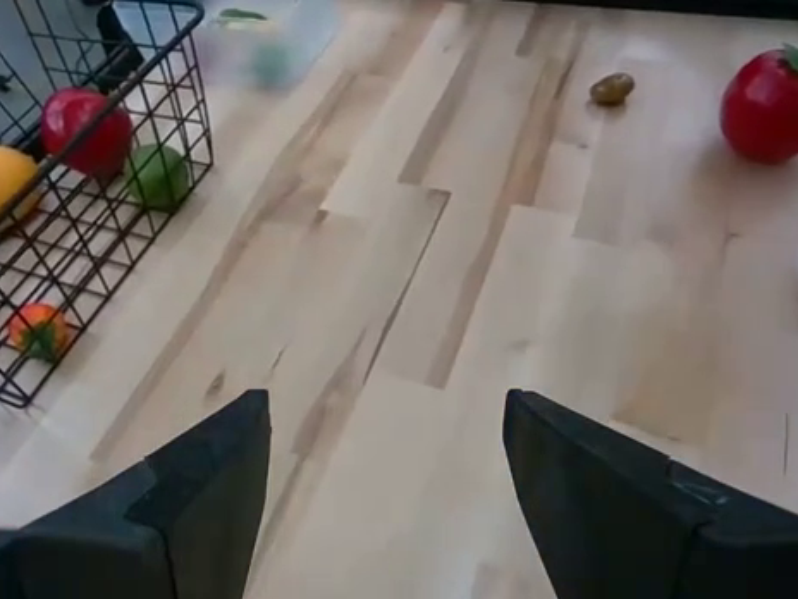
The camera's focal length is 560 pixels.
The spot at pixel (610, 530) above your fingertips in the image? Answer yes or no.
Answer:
no
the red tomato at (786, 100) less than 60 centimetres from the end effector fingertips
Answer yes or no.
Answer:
yes
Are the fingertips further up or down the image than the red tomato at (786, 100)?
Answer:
down
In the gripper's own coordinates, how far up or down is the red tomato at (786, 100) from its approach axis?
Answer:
up 6.4 centimetres
